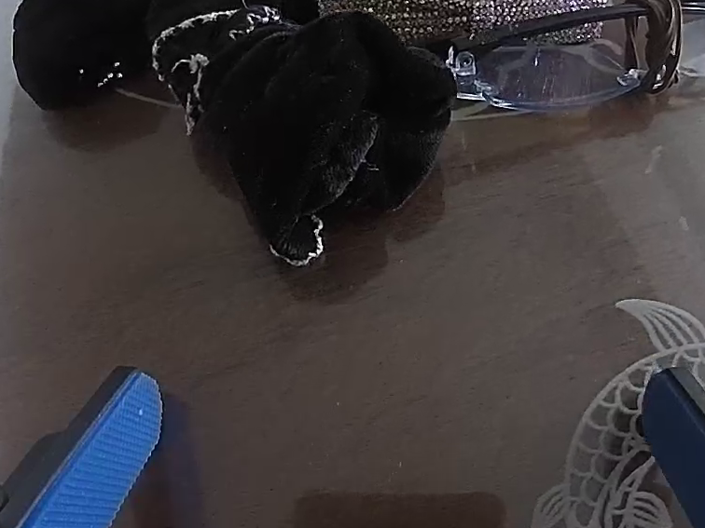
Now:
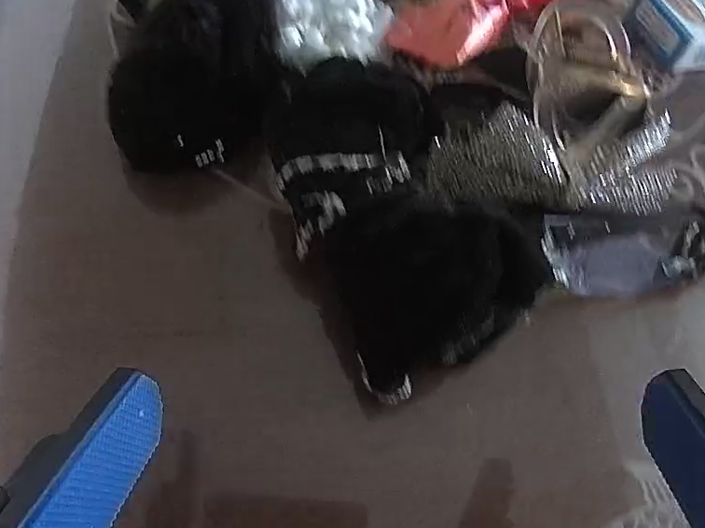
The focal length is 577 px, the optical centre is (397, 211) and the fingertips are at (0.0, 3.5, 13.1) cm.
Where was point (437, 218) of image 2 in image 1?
[289, 37]
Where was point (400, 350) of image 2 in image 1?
[276, 189]
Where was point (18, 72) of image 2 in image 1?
out of view
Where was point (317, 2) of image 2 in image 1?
out of view
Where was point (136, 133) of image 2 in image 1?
[38, 76]
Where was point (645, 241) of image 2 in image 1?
[592, 60]
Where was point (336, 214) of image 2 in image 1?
[201, 69]
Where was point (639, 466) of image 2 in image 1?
[639, 305]
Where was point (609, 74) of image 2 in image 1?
out of view
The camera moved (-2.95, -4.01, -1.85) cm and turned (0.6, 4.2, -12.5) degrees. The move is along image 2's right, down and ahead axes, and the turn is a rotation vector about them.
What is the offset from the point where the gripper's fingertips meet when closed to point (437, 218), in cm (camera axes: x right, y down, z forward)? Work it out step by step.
Same point in image 1: (289, 37)
Lens distortion: small
Without the rotation = (289, 37) rotated by (-0.6, -4.2, 12.5) degrees = (286, 17)
Disparity in y = 17 - 218 = -201 px
Pixels from centre = 17 - 211 = -194 px
Depth = (focal length × move down - pixels from centre × move ahead) / disparity = (577 × (-4.01) - (-194) × (-1.85)) / (-201) = (-2313.77 - 358.9) / (-201) = -2672.67 / (-201) = 13.3 cm
Right of the camera = (x - centre x) × depth / focal length = (437 - 397) × 13.3 / 577 = 0.9 cm
Down from the camera = (y - centre y) × depth / focal length = (218 - 211) × 13.3 / 577 = 0.2 cm
Offset = (right, down, depth) - fingertips = (0.9, 0.2, 13.3) - (0.0, 3.5, 13.1) = (0.9, -3.3, 0.2) cm
Between the fingers? no
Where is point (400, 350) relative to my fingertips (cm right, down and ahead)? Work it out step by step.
Same point in image 1: (276, 189)
Lens distortion: small
Without the rotation = (276, 189) rotated by (-0.6, -4.2, 12.5) degrees = (239, 164)
Disparity in y = 164 - 350 = -186 px
Pixels from centre = 164 - 211 = -47 px
Depth = (focal length × move down - pixels from centre × move ahead) / disparity = (577 × (-4.01) - (-47) × (-1.85)) / (-186) = (-2313.77 - 86.95) / (-186) = -2400.72 / (-186) = 12.9 cm
Right of the camera = (x - centre x) × depth / focal length = (400 - 397) × 12.9 / 577 = 0.1 cm
Down from the camera = (y - centre y) × depth / focal length = (350 - 211) × 12.9 / 577 = 3.1 cm
Offset = (right, down, depth) - fingertips = (0.1, 3.1, 12.9) - (0.0, 3.5, 13.1) = (0.1, -0.4, -0.2) cm
Between the fingers? yes
